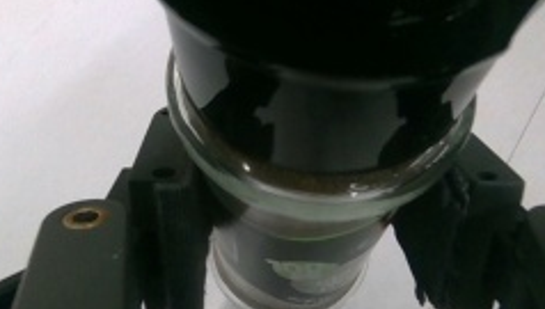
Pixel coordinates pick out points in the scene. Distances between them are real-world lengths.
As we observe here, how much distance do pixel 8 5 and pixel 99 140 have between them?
86mm

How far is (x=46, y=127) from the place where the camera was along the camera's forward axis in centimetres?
19.3

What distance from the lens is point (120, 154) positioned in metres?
0.188

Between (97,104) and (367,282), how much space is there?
125 millimetres

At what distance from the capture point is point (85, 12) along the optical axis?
0.225 m

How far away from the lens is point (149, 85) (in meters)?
0.206

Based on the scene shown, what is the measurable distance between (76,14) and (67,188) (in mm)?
87

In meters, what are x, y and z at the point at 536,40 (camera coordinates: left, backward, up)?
(-0.122, -0.234, 0.053)

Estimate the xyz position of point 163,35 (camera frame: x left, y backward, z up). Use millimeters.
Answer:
(48, -221, 52)

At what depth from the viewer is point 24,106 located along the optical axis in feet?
0.647

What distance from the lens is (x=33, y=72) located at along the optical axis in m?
0.206

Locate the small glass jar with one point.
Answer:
(321, 120)

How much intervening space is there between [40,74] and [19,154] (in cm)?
3.8

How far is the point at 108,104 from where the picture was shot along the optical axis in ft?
0.657

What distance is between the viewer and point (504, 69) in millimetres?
223
